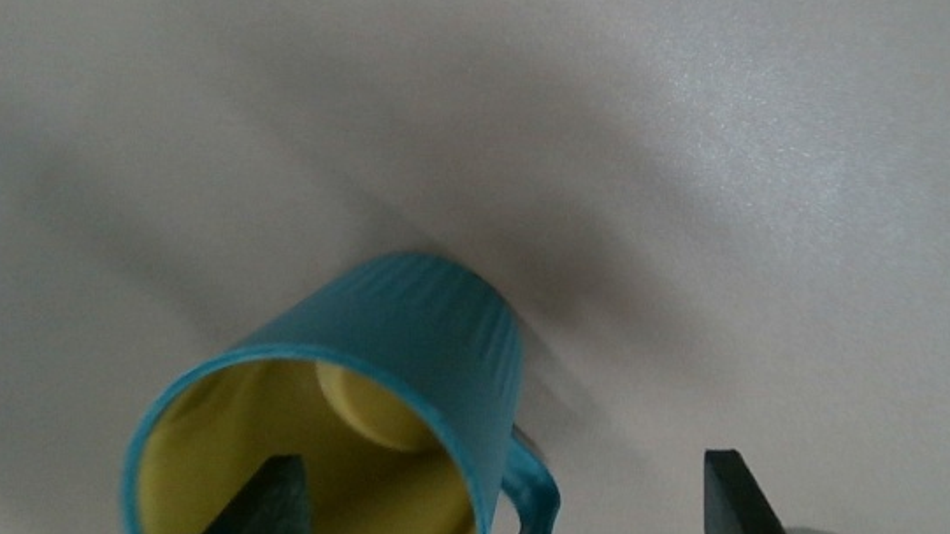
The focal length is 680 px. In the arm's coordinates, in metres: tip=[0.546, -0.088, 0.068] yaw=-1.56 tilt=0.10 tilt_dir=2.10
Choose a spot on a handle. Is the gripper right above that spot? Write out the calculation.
Handle: at (529, 482)
Where the gripper would land: (509, 450)
Gap right in the picture ≈ -0.004 m
Gap up in the picture ≈ -0.050 m
Picture right, in the arm's axes = (cos(yaw), sin(yaw)) = (cos(-1.56), sin(-1.56)) = (0.011, -1.000)
Picture up, in the arm's axes = (-sin(yaw), cos(yaw)) = (1.000, 0.011)
Move = gap right × picture right + gap up × picture up = -0.004 × (0.011, -1.000) + (-0.050) × (1.000, 0.011) = (-0.050, 0.003) m
Goal = tip + move = (0.546, -0.088) + (-0.050, 0.003) = (0.496, -0.085) m
Distance to move = √((-0.050)² + 0.003²) = 0.050 m
Lined up (within 0.02 m)? 0.050 ≥ 0.02, so no
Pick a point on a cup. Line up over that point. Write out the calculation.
Cup: at (383, 380)
Where the gripper would land: (509, 450)
Gap right in the picture ≈ -0.026 m
Gap up in the picture ≈ 0.025 m
Picture right, in the arm's axes = (cos(yaw), sin(yaw)) = (cos(-1.56), sin(-1.56)) = (0.011, -1.000)
Picture up, in the arm's axes = (-sin(yaw), cos(yaw)) = (1.000, 0.011)
Move = gap right × picture right + gap up × picture up = -0.026 × (0.011, -1.000) + 0.025 × (1.000, 0.011) = (0.025, 0.026) m
Goal = tip + move = (0.546, -0.088) + (0.025, 0.026) = (0.571, -0.062) m
Distance to move = √(0.025² + 0.026²) = 0.036 m
Lined up before moving (within 0.02 m)? 0.036 ≥ 0.02, so no
